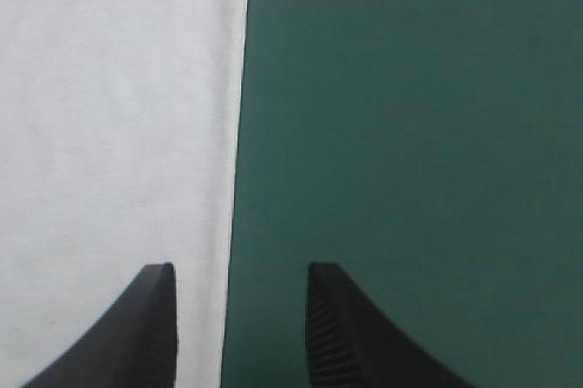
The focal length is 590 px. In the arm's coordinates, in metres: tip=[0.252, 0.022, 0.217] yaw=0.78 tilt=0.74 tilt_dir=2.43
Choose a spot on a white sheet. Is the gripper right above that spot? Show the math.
White sheet: pixel (48, 39)
Spot straight below the gripper: (251, 346)
Error right in the image ~ -0.106 m
Error up in the image ~ 0.149 m
Image right, in the arm's axes = (cos(yaw), sin(yaw)) = (cos(0.78), sin(0.78)) = (0.711, 0.703)
Image up, in the arm's axes = (-sin(yaw), cos(yaw)) = (-0.703, 0.711)
Move = error right * image right + error up * image up = -0.106 * (0.711, 0.703) + 0.149 * (-0.703, 0.711) = (-0.180, 0.031) m
New position = tip + move = (0.252, 0.022) + (-0.180, 0.031) = (0.072, 0.053) m
Length of the move = sqrt((-0.180)**2 + 0.031**2) = 0.183 m
Lined up (within 0.02 m)? 0.183 >= 0.02, so no
